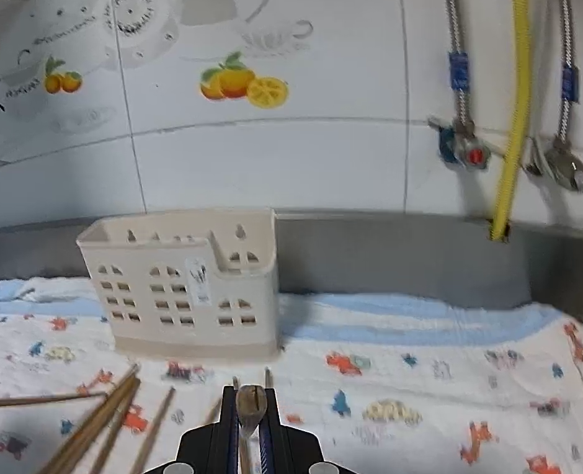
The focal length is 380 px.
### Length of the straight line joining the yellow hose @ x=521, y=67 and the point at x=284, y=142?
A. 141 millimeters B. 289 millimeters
B.

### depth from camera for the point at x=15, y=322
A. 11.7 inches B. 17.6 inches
B.

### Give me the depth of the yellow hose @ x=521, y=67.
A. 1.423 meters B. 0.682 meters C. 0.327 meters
C.

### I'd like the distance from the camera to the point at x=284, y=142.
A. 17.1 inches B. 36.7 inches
A.

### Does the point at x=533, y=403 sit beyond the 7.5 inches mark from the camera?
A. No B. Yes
B.

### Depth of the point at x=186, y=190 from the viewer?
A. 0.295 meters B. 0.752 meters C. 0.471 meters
C.

